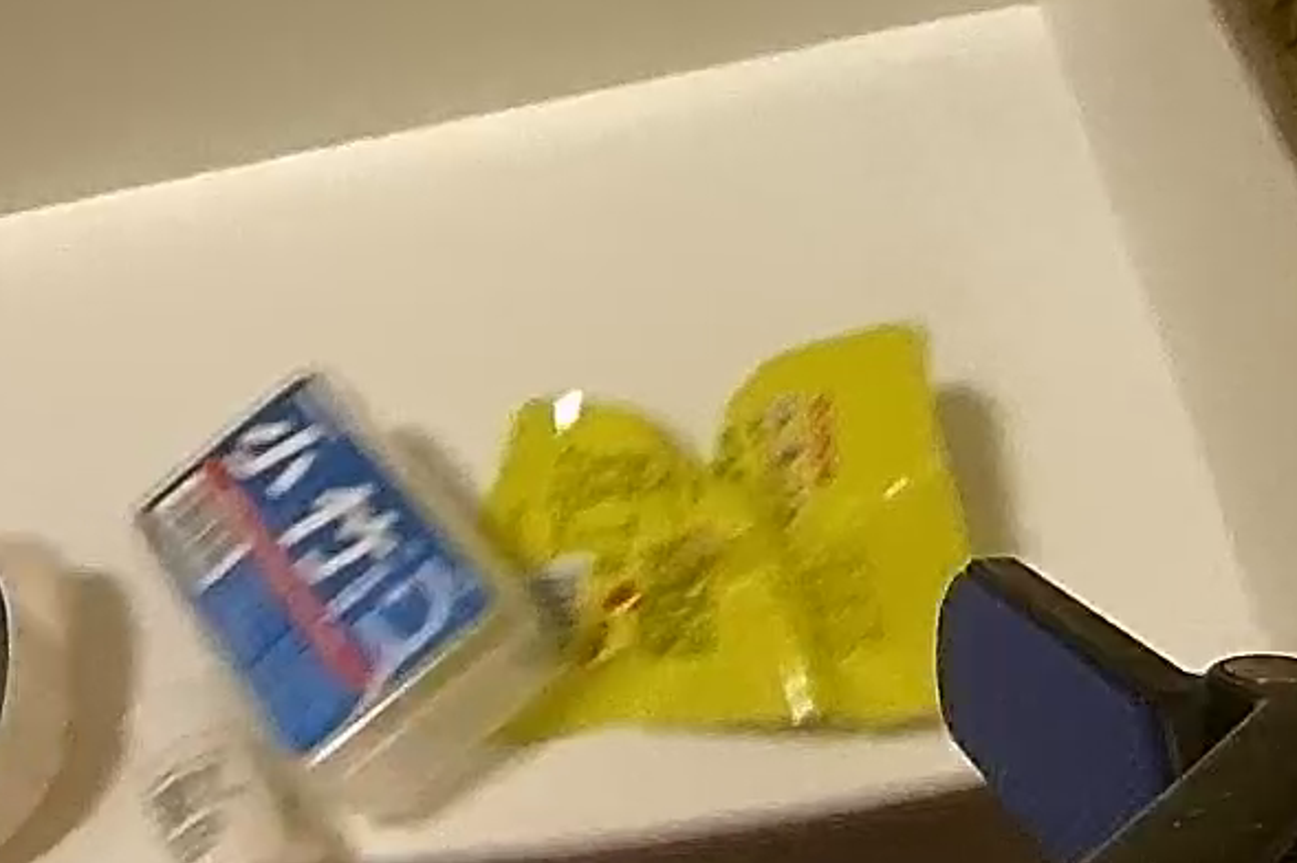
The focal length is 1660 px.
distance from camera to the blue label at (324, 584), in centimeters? 30.6 centimeters
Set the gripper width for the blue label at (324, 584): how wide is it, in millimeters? 48 millimeters
